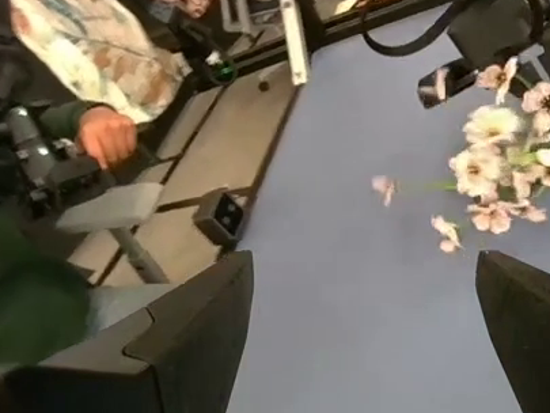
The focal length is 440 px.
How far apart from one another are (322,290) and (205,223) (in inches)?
6.33

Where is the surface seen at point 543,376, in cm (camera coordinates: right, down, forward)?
(4.8, 3.1, 7.4)

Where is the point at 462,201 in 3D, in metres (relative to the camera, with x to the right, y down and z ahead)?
(0.151, -0.004, 0.341)

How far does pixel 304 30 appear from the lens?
28.03 inches

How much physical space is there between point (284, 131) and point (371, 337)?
31.1 cm

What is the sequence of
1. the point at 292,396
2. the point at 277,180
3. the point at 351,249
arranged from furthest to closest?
the point at 277,180 > the point at 351,249 > the point at 292,396

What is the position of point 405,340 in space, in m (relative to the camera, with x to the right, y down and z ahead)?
(0.089, 0.092, 0.295)

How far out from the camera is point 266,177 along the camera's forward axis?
0.507 meters

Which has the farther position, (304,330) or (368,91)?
(368,91)

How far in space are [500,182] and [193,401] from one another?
289 millimetres

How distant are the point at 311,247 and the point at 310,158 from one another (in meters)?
0.125

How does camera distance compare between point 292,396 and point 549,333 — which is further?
point 292,396

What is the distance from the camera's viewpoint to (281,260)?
409mm

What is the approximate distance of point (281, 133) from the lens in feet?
1.806

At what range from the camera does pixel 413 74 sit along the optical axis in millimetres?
486

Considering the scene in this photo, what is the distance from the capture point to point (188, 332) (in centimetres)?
7.2

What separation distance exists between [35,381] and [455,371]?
27.3 cm

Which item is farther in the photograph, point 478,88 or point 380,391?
point 478,88

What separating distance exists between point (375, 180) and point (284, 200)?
10.0 cm

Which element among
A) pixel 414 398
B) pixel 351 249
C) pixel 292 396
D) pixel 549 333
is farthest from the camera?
pixel 351 249

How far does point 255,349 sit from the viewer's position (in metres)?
0.361

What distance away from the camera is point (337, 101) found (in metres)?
0.531

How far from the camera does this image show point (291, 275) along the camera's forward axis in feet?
1.284
